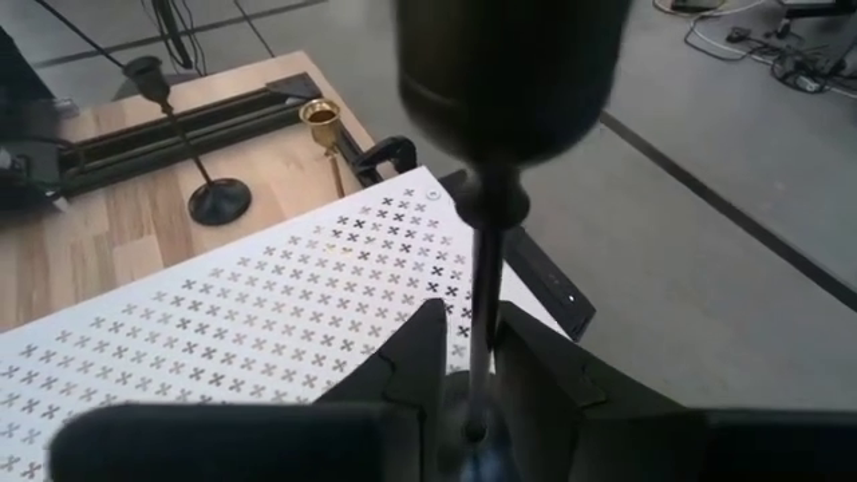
<question>in gripper frame, up/down to the placed gold holder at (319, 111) in centimeters? Positive means up.</question>
<answer>3.2</answer>
<question>in gripper frame, up/down to the white perforated board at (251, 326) in centimeters? Use signs: + is up.</question>
<answer>-6.8</answer>
<question>is the gripper right of the placed gold holder
(yes/no)</question>
<answer>yes</answer>
<question>What's the approach-axis offset to the placed gold holder from the fingertips in centimeters?</question>
<answer>27.4</answer>
<question>If we only count the gripper's forward direction, how far is the white perforated board from the fingertips in centimeters?</question>
<answer>10.7</answer>
<question>How far across, left or right, is the white perforated board from the jaws in centimeters? Count right as positive.</question>
<answer>-10.7</answer>
